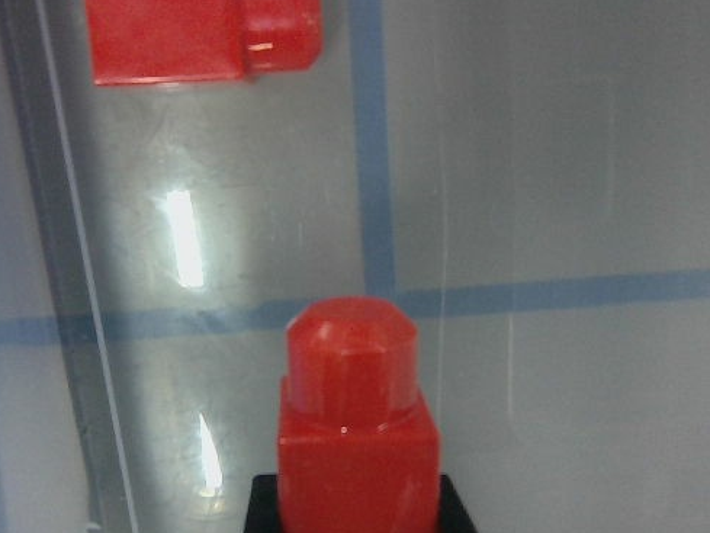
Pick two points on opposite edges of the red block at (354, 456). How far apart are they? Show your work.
Physical size ≈ 3.1 cm
Endpoints: (279, 456), (437, 456)
Apparent size = 437 - 279 = 158 px
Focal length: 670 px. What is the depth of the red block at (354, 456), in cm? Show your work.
Depth = focal length · physical size / apparent size = 670 · 3.1 / 158 = 13.1 cm
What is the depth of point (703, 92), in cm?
20.3
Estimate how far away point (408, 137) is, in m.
0.207
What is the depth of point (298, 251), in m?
0.215
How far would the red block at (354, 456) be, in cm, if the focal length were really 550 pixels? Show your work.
Depth = focal length · physical size / apparent size = 550 · 3.1 / 158 = 10.8 cm
